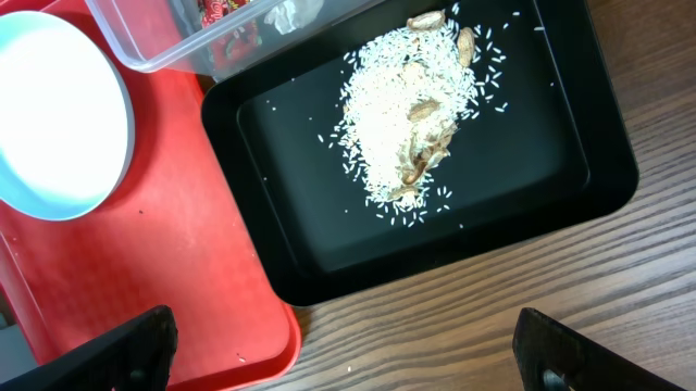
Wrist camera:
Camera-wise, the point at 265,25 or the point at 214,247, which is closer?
point at 265,25

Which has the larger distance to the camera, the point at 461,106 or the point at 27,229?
point at 27,229

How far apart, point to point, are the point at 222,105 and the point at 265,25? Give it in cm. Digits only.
7.4

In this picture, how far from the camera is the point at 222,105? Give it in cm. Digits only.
28.1

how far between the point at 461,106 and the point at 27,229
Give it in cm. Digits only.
44.2

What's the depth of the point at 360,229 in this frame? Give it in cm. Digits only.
30.1

